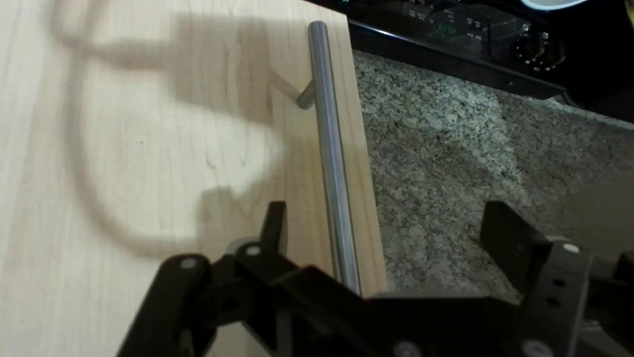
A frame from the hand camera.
what's the real distance pixel (118, 259) to pixel (609, 269)
Measure in metres. Roughly is fine. Digits only. 0.18
Now determine: pixel (576, 112) or pixel (118, 259), which is farther from the camera? pixel (576, 112)
how much deeper in the frame is pixel (449, 178) than pixel (217, 269)
Measure in metres. Roughly is fine. Digits only. 0.60
How far into the scene is pixel (49, 117), counting from the camera? Measure in metres. Roughly is fine. Digits only. 0.16
Of pixel (420, 174) and pixel (609, 269), which one is farther from the camera? pixel (420, 174)
